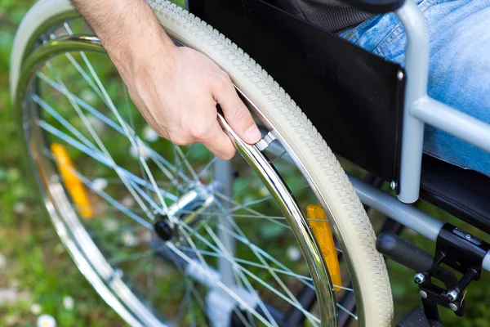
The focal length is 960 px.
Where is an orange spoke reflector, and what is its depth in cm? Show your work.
Position in the image: (325, 241)
Edge pixels: (313, 204), (340, 289)
Apparent span = sqrt((340 - 313)^2 + (289 - 204)^2) = 89 px
Actual span ≈ 10.5 cm
Depth = focal length * actual span / apparent span = 960 * 10.5 / 89 = 113.3 cm
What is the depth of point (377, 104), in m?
1.026
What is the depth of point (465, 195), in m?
1.061
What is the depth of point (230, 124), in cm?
108.9
